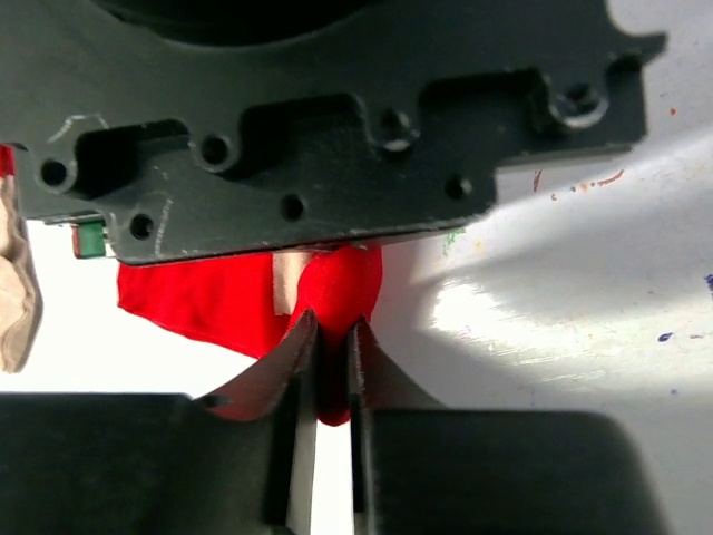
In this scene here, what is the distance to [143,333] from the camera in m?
0.246

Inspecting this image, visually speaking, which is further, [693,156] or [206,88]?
[693,156]

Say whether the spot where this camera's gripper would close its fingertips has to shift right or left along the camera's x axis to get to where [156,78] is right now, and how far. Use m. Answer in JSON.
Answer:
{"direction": "left", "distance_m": 0.017}

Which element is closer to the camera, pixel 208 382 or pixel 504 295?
pixel 504 295

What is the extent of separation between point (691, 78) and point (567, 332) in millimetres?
72

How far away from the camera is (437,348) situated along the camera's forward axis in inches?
5.64

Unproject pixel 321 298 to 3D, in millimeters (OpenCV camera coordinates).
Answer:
(-10, 8, 131)

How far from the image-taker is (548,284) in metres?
0.125

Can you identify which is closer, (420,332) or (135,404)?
(135,404)

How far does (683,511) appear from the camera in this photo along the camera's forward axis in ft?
0.338

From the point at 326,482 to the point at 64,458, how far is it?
0.148m

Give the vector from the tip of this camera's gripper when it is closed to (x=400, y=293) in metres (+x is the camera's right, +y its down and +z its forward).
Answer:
(0.022, -0.010, 0.004)

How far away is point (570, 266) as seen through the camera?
12.2 centimetres

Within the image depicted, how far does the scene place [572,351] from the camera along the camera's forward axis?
0.120 m

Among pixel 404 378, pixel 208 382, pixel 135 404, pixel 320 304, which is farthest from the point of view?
pixel 208 382

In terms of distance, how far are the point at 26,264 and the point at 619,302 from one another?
41.2 centimetres

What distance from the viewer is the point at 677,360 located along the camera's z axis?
10.6 cm

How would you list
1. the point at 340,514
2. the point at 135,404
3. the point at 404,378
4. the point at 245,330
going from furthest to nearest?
1. the point at 245,330
2. the point at 340,514
3. the point at 404,378
4. the point at 135,404

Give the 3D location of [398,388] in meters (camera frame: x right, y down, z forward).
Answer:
(0.008, 0.023, 0.084)

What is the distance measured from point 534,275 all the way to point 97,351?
0.266 meters

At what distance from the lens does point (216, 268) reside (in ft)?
0.648

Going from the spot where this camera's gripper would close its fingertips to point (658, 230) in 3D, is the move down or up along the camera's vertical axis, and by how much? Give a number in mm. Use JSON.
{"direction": "up", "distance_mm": 28}

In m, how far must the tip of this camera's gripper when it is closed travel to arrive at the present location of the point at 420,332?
0.028

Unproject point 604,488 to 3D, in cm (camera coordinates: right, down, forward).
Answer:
(1.8, 1.6, 3.1)

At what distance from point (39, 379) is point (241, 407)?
1.103ft

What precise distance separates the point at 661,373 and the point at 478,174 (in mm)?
91

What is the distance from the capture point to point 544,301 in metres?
0.126
